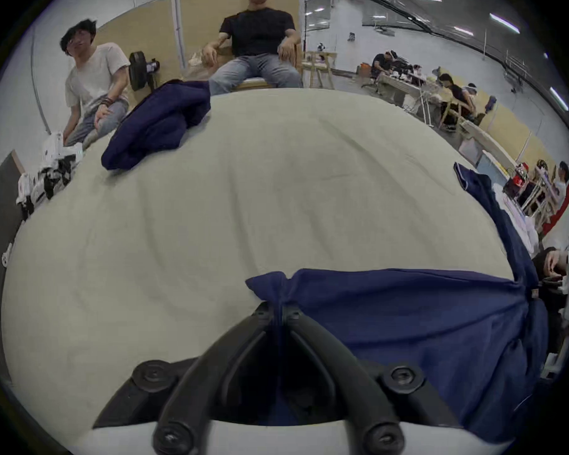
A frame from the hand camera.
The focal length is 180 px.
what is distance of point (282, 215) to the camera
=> Relative to the camera, point (282, 215) sits at a depth of 170 mm.
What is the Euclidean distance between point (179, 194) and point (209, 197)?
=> The distance from point (179, 194) to point (209, 197) is 43 mm.
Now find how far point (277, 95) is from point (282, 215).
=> The straight-line distance between point (282, 215) and point (277, 95) is 486 mm.
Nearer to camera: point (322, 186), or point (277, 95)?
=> Of point (322, 186) and point (277, 95), nearest the camera position is point (322, 186).
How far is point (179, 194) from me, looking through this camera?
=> The camera sees point (179, 194) at a depth of 186 mm.
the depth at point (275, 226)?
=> Seen from the camera, point (275, 226) lies at a depth of 163 mm.
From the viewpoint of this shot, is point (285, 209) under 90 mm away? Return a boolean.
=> false
